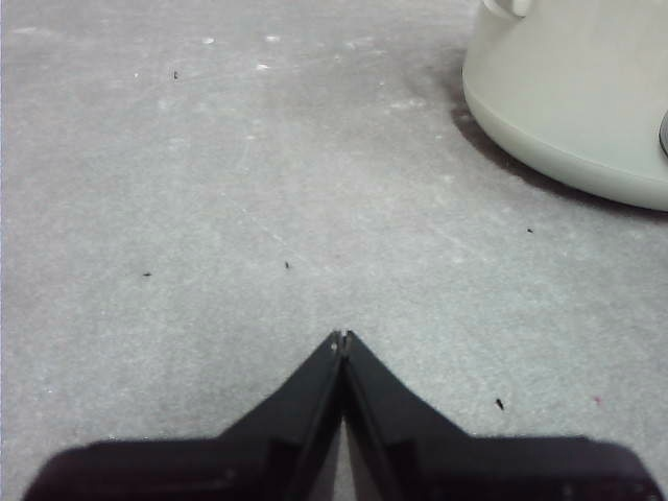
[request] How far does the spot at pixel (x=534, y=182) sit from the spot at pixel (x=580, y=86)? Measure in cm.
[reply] 7.8 cm
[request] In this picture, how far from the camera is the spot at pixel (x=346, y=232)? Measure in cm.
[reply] 27.9 cm
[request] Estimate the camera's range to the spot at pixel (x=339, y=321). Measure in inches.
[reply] 9.1 in
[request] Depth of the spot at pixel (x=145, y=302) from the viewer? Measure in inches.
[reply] 9.3 in
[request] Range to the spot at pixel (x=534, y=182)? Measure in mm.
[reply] 323 mm
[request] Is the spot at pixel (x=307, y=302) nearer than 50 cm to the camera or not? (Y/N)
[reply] Y
